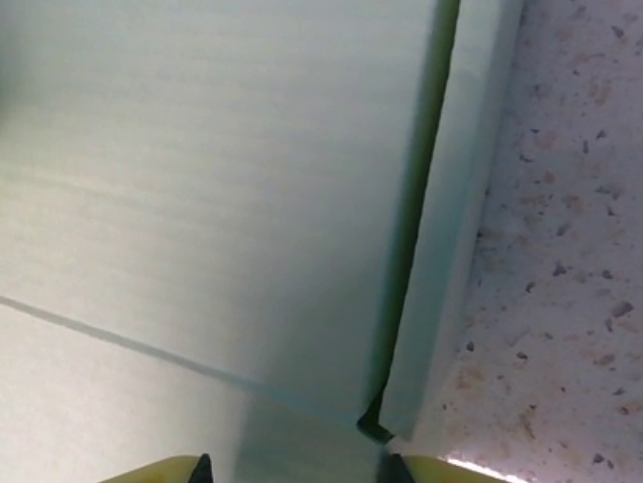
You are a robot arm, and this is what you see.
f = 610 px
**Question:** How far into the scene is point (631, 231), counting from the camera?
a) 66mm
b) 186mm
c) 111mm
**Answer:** c

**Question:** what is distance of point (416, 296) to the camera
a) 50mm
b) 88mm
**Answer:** b

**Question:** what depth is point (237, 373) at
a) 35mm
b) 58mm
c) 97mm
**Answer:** c

